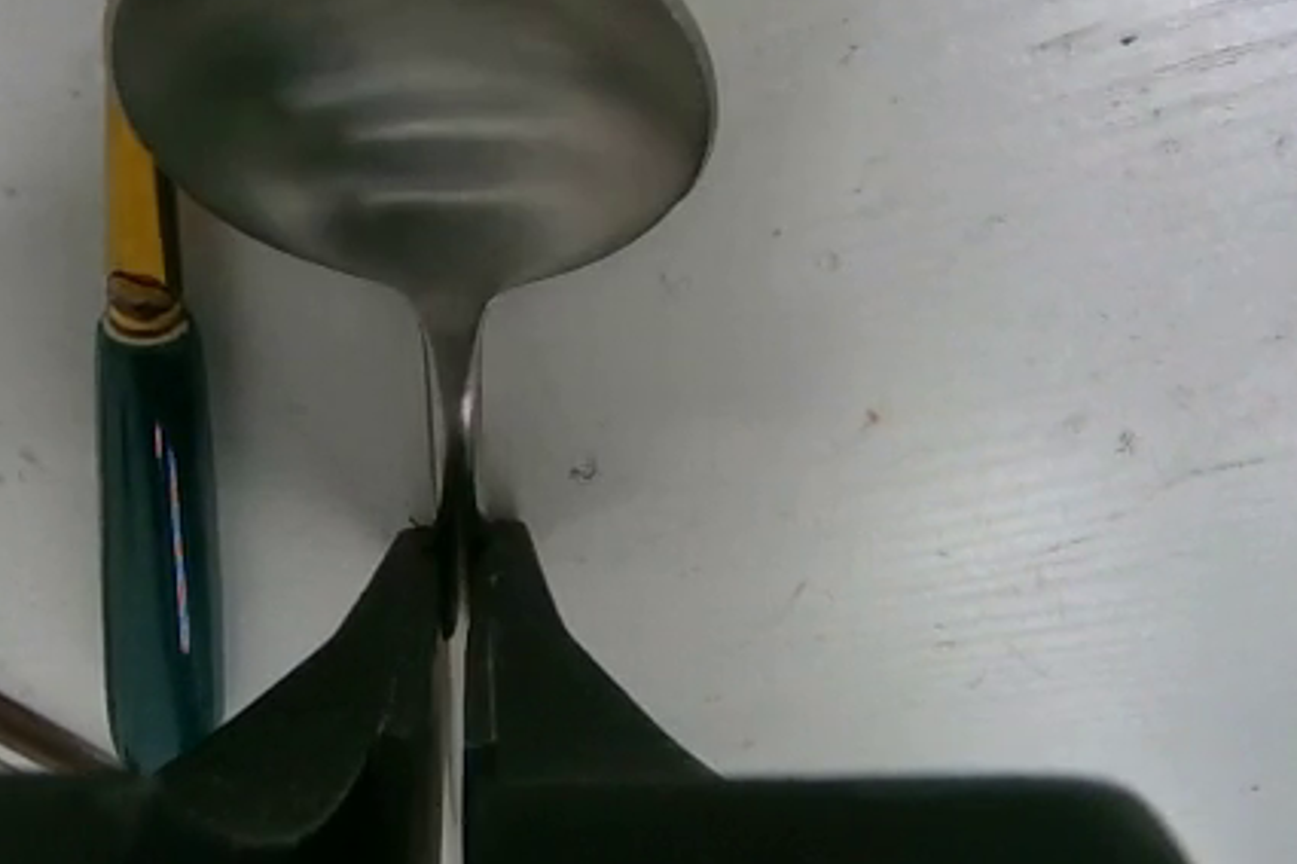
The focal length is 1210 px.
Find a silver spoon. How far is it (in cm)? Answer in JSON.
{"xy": [416, 77], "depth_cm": 10.1}
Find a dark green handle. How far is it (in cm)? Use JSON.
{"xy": [157, 453], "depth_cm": 13.5}
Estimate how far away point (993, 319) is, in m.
0.12
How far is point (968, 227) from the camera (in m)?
0.12
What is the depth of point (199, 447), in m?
0.14
